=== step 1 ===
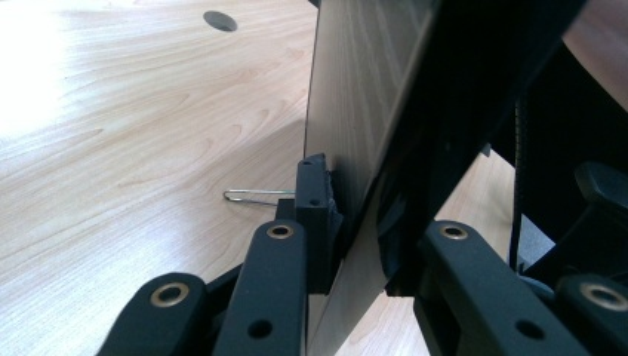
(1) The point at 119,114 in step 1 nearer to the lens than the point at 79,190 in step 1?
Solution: no
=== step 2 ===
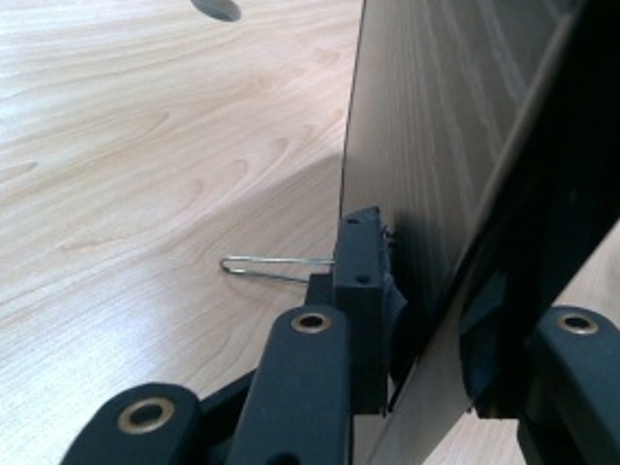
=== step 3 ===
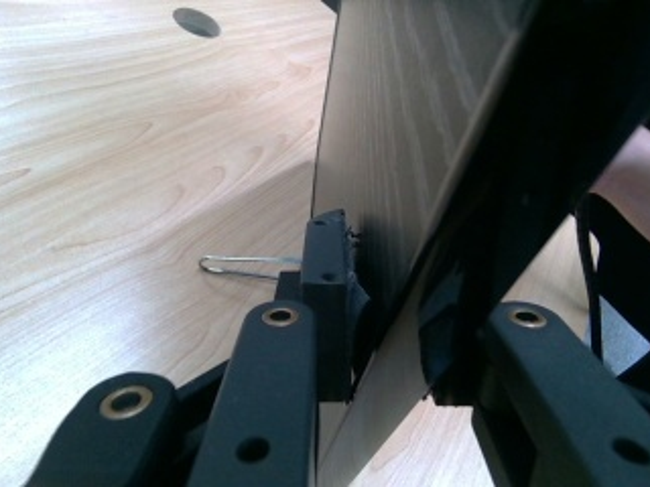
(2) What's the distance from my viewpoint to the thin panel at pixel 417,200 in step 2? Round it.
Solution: approximately 9 cm
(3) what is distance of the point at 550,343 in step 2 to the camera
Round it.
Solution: approximately 7 cm
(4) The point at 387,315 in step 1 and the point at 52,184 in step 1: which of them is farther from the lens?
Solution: the point at 387,315 in step 1
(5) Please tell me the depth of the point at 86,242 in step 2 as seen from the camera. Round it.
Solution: approximately 28 cm
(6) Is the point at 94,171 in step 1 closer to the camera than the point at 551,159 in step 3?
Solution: no
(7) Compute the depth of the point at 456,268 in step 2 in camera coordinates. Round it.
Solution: approximately 6 cm
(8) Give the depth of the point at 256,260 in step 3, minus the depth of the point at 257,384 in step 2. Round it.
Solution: 25 cm
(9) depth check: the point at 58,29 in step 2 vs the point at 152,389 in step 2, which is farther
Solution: the point at 58,29 in step 2
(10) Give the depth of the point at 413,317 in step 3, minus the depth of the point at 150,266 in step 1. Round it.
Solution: -16 cm
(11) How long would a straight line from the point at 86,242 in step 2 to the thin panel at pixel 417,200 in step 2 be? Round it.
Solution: approximately 24 cm
